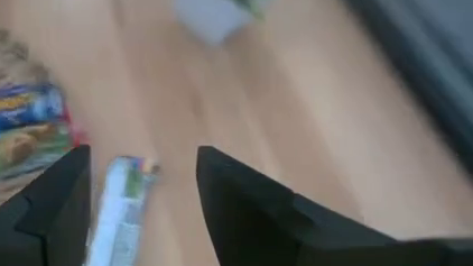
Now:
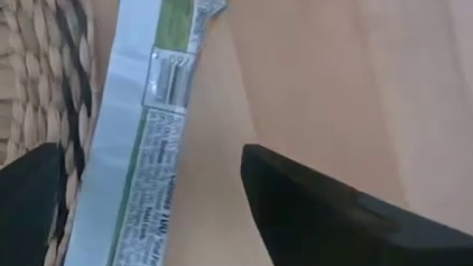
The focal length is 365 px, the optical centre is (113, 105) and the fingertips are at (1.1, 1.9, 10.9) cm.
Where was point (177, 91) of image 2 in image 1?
[134, 218]
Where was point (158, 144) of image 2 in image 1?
[125, 244]
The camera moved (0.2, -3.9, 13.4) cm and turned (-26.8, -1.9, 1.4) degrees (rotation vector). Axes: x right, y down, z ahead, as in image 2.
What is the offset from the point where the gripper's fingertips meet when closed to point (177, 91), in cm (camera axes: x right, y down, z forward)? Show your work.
In image 1: (134, 218)
Lens distortion: small
Corrected for the turn = (134, 218) rotated by (26.8, 1.9, -1.4) degrees = (146, 43)
Shift in y = 43 - 91 = -48 px
Pixels from centre = 43 - 105 = -62 px
Depth = (focal length * move down - pixels from centre * move ahead) / shift = (365 * (-3.9) - (-62) * 13.4) / (-48) = (-1423.5 - (-830.8)) / (-48) = -592.7 / (-48) = 12.3 cm
Right of the camera = (x - centre x) * depth / focal length = (177 - 113) * 12.3 / 365 = 2.2 cm
Down from the camera = (y - centre y) * depth / focal length = (91 - 105) * 12.3 / 365 = -0.5 cm
From the fingertips = (right, down, depth) - fingertips = (2.2, -0.5, 12.3) - (1.1, 1.9, 10.9) = (1.1, -2.4, 1.4) cm
Is that point where the fingertips would close? no
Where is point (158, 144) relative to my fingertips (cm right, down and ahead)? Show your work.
In image 1: (125, 244)
Lens distortion: small
Corrected for the turn = (125, 244) rotated by (26.8, 1.9, -1.4) degrees = (137, 67)
Shift in y = 67 - 144 = -77 px
Pixels from centre = 67 - 105 = -38 px
Depth = (focal length * move down - pixels from centre * move ahead) / shift = (365 * (-3.9) - (-38) * 13.4) / (-77) = (-1423.5 - (-509.2)) / (-77) = -914.3 / (-77) = 11.9 cm
Right of the camera = (x - centre x) * depth / focal length = (158 - 113) * 11.9 / 365 = 1.5 cm
Down from the camera = (y - centre y) * depth / focal length = (144 - 105) * 11.9 / 365 = 1.3 cm
From the fingertips = (right, down, depth) - fingertips = (1.5, 1.3, 11.9) - (1.1, 1.9, 10.9) = (0.4, -0.6, 1.0) cm
Is that point where the fingertips would close? maybe
